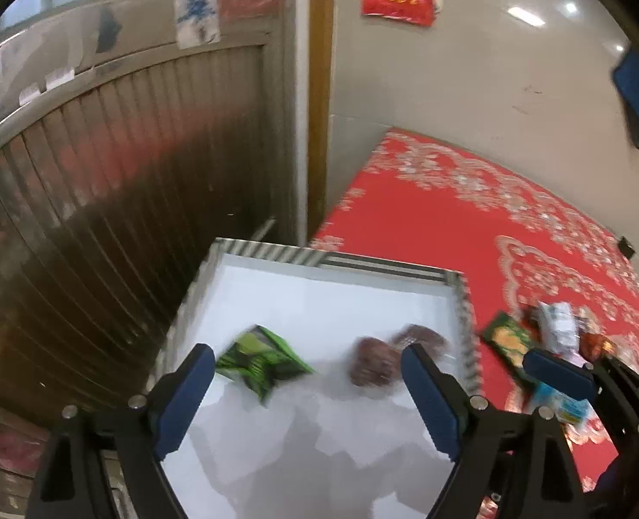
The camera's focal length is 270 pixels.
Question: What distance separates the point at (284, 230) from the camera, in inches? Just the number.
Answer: 28.6

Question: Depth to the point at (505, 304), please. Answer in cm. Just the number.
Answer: 23.9

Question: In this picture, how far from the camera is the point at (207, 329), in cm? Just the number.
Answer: 20.3

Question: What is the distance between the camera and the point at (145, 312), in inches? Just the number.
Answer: 12.1

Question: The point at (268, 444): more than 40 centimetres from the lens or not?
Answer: no

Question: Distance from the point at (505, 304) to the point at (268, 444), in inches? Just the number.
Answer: 10.6

